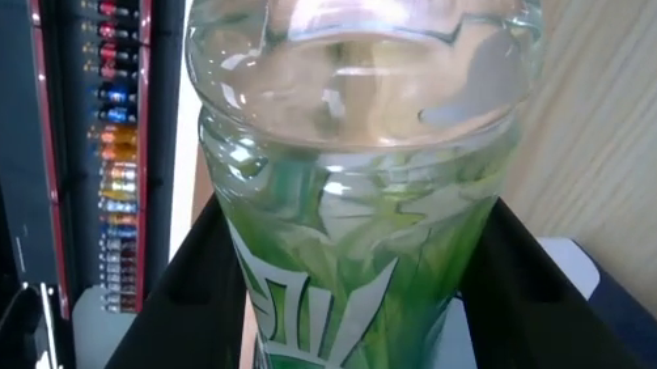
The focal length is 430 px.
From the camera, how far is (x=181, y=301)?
83 mm

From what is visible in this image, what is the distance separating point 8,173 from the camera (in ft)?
5.34

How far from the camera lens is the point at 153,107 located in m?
1.59

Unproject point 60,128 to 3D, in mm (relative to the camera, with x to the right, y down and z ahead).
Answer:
(-984, -204, 1567)

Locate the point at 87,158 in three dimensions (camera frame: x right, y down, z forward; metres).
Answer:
(-0.927, -0.098, 1.638)

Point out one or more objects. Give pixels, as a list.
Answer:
- green bottle [352,217]

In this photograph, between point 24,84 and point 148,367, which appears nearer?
point 148,367

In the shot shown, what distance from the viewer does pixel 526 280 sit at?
8.7 cm

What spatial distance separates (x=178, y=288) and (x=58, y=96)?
68.36 inches

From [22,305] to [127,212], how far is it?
2201mm

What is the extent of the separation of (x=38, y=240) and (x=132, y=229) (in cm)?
38.9

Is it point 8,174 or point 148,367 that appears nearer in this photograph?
point 148,367

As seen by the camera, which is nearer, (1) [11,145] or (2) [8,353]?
(1) [11,145]

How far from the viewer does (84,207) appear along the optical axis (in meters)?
1.73

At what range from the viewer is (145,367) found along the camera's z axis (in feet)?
0.23

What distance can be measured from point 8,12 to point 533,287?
1.75m

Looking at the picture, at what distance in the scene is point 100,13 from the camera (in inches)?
55.54

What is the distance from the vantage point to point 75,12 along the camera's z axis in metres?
1.40
